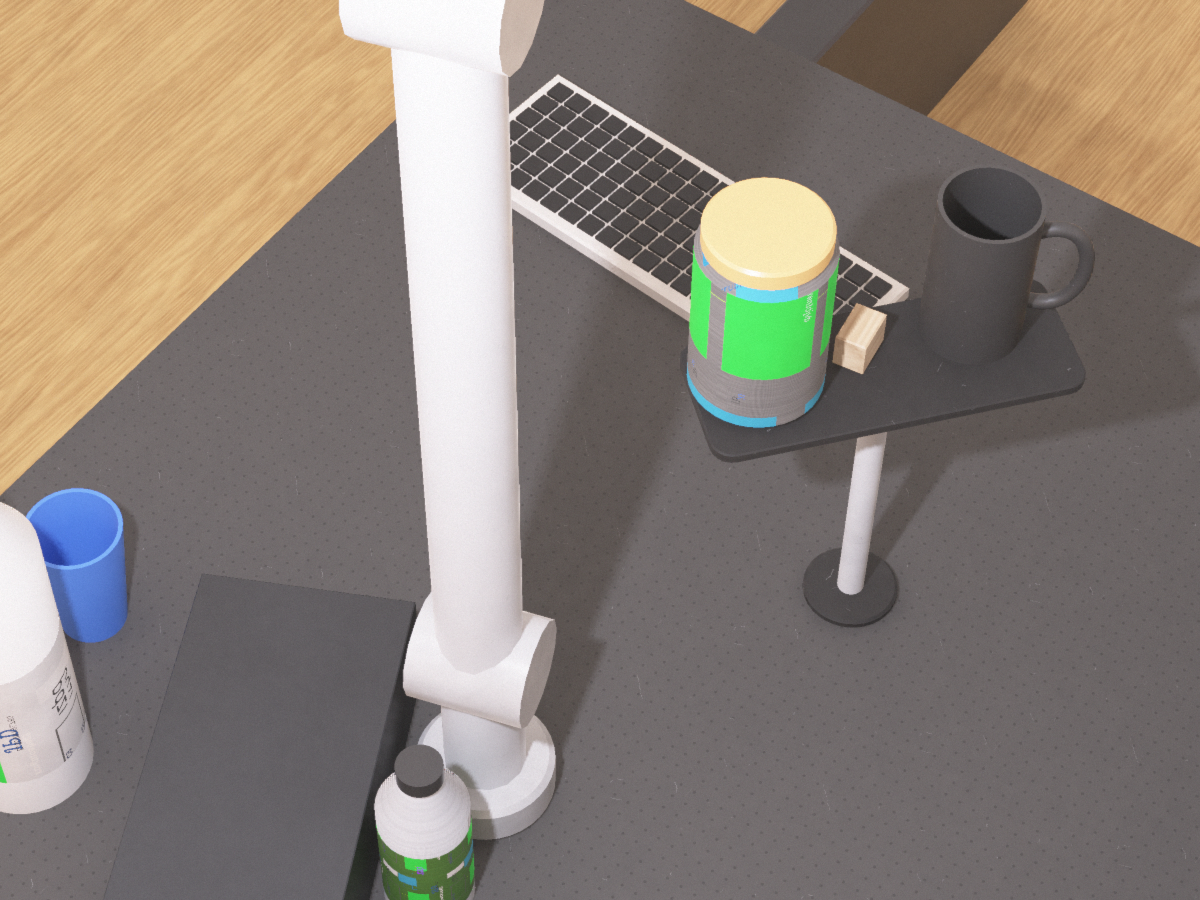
[INFO] the block at [859, 338] depth value: 1.66 metres.
[INFO] line length the cup at [77, 542] to point [474, 429]: 0.50 metres.
[INFO] the cup at [77, 542] depth (from camera): 1.84 metres.
[INFO] point [462, 808] ↔ the jar at [762, 302] distance: 0.37 metres.
[INFO] estimated depth of point [921, 514]: 1.92 metres.
[INFO] nearest to cam (point [350, 171]|the jar at [762, 302]): The jar at [762, 302].
[INFO] less depth (point [834, 605] vs point [474, 429]): Point [474, 429].
[INFO] shallower of point [524, 432] and point [462, 808]: Point [462, 808].
